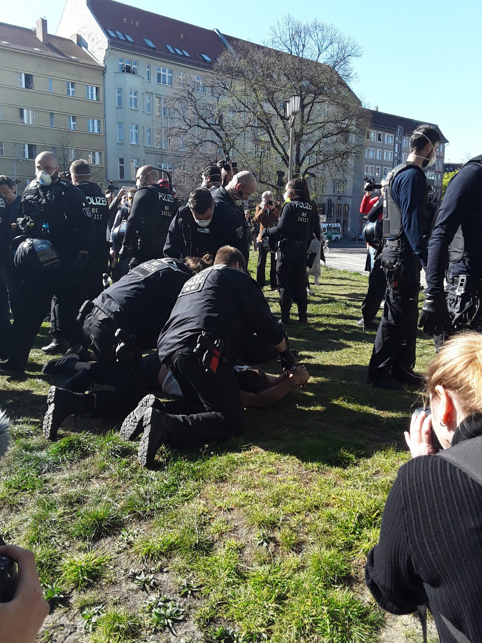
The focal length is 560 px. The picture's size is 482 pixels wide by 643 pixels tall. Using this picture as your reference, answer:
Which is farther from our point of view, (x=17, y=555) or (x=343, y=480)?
(x=343, y=480)

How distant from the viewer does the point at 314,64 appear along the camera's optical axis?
37424 millimetres

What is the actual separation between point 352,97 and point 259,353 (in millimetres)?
37890

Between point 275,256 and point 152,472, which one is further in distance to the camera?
point 275,256

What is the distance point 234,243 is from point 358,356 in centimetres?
200

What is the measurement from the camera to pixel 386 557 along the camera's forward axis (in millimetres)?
1397

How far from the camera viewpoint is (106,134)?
5101 cm

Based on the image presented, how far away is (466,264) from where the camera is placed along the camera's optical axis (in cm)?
383

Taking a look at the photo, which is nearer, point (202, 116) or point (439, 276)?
point (439, 276)

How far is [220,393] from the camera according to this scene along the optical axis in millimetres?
3983

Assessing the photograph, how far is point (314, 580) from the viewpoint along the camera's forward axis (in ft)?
8.15

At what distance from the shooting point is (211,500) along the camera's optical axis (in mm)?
3185

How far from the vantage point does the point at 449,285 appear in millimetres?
3999

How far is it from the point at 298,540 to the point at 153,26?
195 ft

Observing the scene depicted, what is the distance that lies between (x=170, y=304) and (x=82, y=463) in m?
1.49

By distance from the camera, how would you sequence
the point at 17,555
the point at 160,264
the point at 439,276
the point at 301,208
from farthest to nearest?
1. the point at 301,208
2. the point at 160,264
3. the point at 439,276
4. the point at 17,555

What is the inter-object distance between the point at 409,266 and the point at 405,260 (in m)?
0.06

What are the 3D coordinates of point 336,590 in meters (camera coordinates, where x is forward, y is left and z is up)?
(2.44, -0.41, -1.17)

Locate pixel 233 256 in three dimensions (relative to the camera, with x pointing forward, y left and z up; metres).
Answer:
(4.40, 0.06, 0.51)

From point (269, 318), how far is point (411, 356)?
194cm

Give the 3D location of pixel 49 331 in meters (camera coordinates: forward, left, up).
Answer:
(7.56, 2.61, -0.14)

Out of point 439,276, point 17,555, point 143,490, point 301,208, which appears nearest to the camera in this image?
point 17,555

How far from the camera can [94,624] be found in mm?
2304
